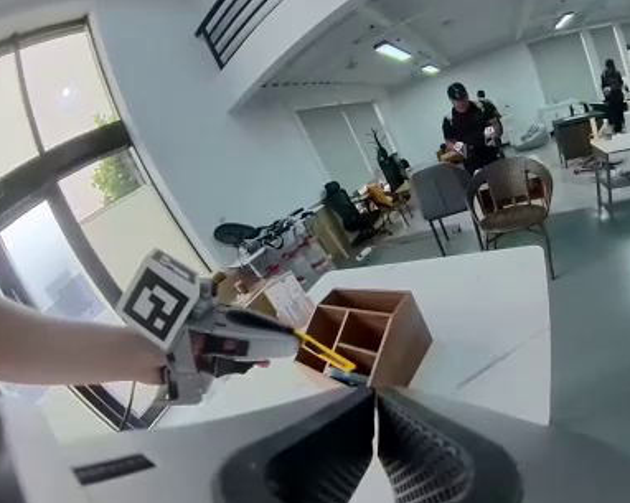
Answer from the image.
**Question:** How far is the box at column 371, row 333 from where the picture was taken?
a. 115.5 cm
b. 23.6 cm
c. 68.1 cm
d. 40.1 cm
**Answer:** d.

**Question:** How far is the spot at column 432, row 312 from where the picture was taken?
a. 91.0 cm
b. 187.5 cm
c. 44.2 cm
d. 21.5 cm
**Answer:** c.

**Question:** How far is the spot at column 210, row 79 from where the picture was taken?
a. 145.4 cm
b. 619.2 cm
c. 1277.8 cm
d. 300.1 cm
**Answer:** d.

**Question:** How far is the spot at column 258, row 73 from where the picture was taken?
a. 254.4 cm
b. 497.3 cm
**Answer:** a.

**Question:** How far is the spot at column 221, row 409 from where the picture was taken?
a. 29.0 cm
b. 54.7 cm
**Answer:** b.

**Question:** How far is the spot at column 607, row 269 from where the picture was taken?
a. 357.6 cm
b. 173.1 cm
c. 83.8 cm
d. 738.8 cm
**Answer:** c.

